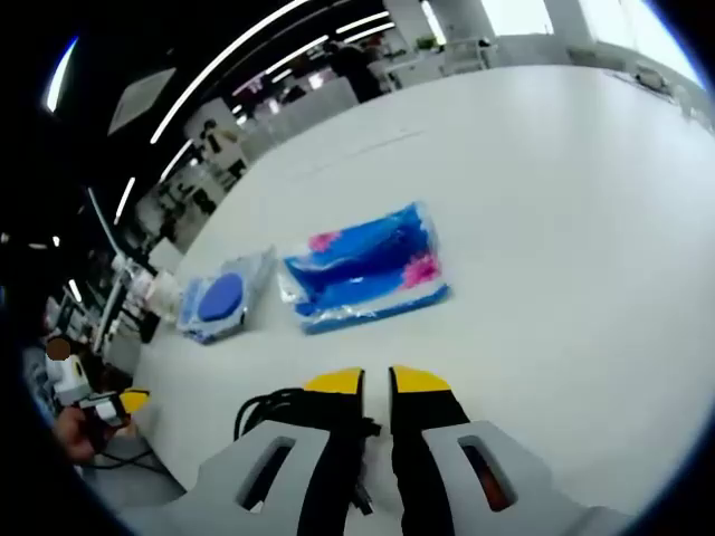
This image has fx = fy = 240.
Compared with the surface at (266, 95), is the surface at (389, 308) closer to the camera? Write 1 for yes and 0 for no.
1
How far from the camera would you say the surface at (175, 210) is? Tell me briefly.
Approximately 345.6 cm.
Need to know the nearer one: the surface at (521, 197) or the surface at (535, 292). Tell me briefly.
the surface at (535, 292)
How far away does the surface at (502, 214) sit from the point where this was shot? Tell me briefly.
18.2 cm from the camera.
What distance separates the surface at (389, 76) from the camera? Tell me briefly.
226.9 cm or so.
